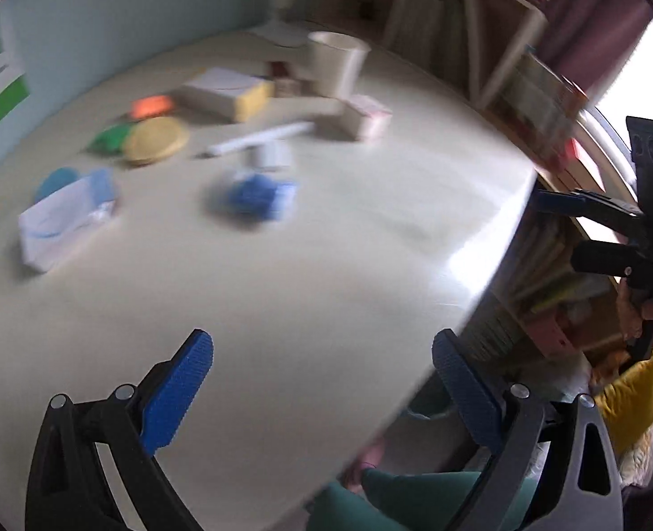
(1) Does the spot at pixel (169, 221) or the spot at pixel (251, 118) sit farther from the camera?
Solution: the spot at pixel (251, 118)
(2) I'd like the distance from the camera to the spot at pixel (414, 430). I need it in inches. Spell it out.
Solution: thirty-three inches
(3) What's the extra depth of the spot at pixel (418, 420) beyond the spot at pixel (245, 64) (inches)? Spell it out.
Solution: twenty inches
(4) Range to the spot at pixel (357, 438) (inches)? Spell it out.
Solution: seven inches
(5) Kindly provide the distance between the spot at pixel (357, 438) and the spot at pixel (414, 430). I need it in inches. Spell it out.
Solution: thirty-four inches
